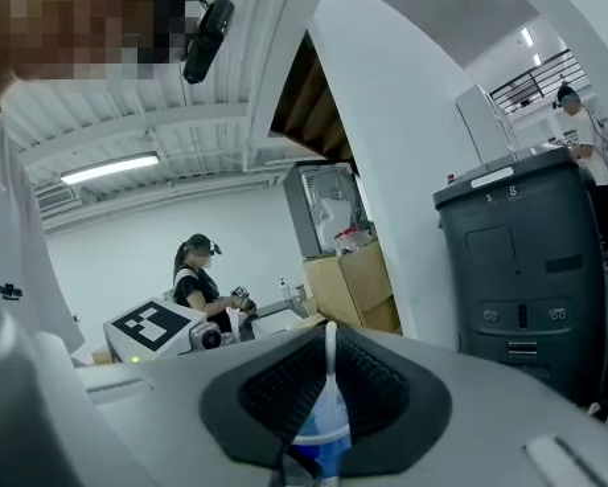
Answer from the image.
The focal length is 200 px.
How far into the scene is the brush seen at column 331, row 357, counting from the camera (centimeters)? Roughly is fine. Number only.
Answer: 10
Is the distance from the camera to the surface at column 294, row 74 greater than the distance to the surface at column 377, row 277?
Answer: yes
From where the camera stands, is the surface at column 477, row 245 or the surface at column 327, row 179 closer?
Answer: surface at column 477, row 245
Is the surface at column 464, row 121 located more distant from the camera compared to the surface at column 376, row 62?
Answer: yes
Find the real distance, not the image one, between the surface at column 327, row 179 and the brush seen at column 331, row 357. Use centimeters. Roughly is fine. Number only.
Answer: 169
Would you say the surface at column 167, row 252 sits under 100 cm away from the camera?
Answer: no
